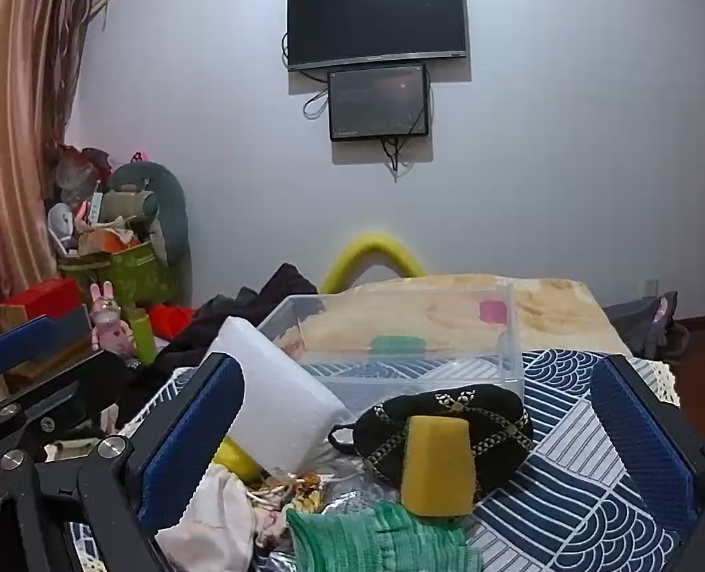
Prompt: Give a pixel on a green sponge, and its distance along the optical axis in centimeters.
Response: I don't see a green sponge.

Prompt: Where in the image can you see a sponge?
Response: (437, 464)

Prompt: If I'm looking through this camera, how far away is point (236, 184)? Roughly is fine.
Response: approx. 179 cm

